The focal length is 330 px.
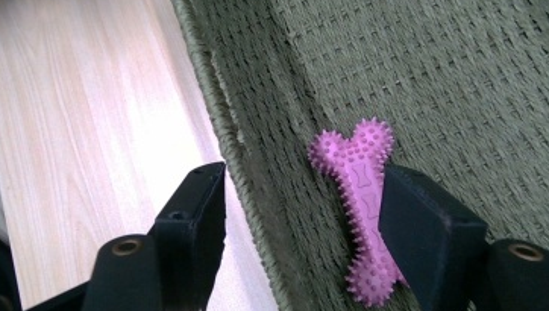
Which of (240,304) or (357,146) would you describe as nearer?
(357,146)

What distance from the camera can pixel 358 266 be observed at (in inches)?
7.88

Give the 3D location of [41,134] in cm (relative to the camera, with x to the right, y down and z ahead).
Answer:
(-21.7, -2.0, 30.3)

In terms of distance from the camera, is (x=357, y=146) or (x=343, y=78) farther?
(x=343, y=78)

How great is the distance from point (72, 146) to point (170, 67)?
0.11 meters

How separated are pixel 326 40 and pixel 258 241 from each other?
196mm

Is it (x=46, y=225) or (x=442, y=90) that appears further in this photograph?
(x=46, y=225)

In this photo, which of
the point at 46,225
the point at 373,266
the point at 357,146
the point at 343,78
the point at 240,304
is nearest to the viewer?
the point at 373,266

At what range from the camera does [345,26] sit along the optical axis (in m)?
0.27

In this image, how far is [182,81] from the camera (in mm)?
290

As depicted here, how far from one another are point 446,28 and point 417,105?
0.07 meters

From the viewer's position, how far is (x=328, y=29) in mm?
270

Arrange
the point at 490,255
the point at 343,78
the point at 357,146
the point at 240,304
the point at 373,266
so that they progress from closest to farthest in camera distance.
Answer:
the point at 490,255, the point at 373,266, the point at 357,146, the point at 240,304, the point at 343,78

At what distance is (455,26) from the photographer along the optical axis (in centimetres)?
25.2

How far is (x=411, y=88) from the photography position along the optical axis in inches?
9.74

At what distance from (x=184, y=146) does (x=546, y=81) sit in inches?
10.76

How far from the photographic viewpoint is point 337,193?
0.782ft

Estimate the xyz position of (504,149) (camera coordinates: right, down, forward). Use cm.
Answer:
(15.8, -0.4, 22.7)

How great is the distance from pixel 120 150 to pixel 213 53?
17.0 cm

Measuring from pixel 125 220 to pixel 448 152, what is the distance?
254 mm

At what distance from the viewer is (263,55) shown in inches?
10.87

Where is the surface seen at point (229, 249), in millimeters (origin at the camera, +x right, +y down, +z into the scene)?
(-34, 72, 250)

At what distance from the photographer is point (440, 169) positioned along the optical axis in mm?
231
